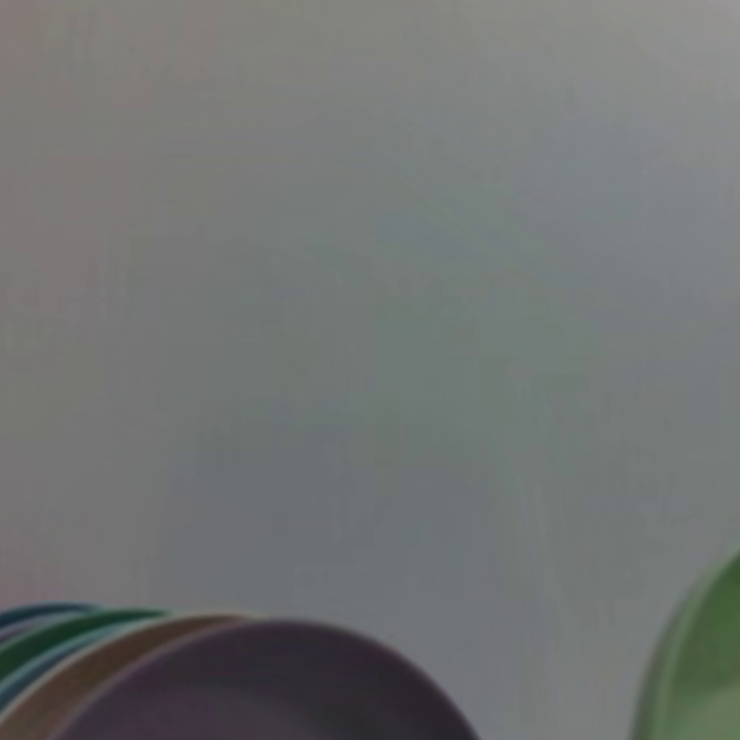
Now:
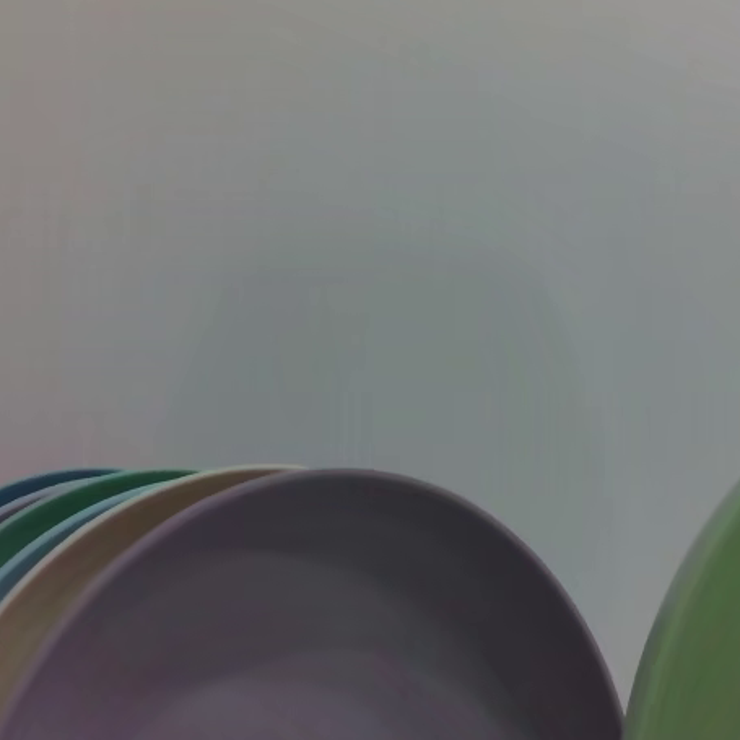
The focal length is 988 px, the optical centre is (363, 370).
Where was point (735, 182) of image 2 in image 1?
[657, 372]
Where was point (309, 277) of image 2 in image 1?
[277, 436]
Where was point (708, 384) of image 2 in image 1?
[629, 551]
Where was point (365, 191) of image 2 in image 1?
[331, 363]
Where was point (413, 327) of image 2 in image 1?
[367, 486]
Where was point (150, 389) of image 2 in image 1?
[126, 532]
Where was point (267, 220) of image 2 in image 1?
[243, 384]
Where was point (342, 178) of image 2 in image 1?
[311, 351]
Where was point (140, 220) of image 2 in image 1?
[131, 380]
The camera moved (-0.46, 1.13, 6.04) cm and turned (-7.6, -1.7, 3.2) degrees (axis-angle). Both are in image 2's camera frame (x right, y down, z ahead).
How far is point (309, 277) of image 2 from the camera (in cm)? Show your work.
Same point in image 1: (277, 436)
Lens distortion: small
With the camera's turn undone = (277, 436) rotated by (7.6, 1.7, -3.2) degrees = (307, 309)
Parallax in y = 309 − 277 = 32 px
Pixels from centre = 309 − 370 = -61 px
Depth = (focal length × move down − pixels from centre × move ahead) ÷ parallax = (988 × 1.13 − (-61) × 6.04) ÷ 32 = (1116.44 − (-368.44)) ÷ 32 = 1484.88 ÷ 32 = 46.4 cm
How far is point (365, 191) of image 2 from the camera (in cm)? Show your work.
Same point in image 1: (331, 363)
Lens distortion: small
With the camera's turn undone = (331, 363) rotated by (7.6, 1.7, -3.2) degrees = (356, 232)
Parallax in y = 232 − 191 = 41 px
Pixels from centre = 232 − 370 = -138 px
Depth = (focal length × move down − pixels from centre × move ahead) ÷ parallax = (988 × 1.13 − (-138) × 6.04) ÷ 41 = (1116.44 − (-833.52)) ÷ 41 = 1949.96 ÷ 41 = 47.6 cm
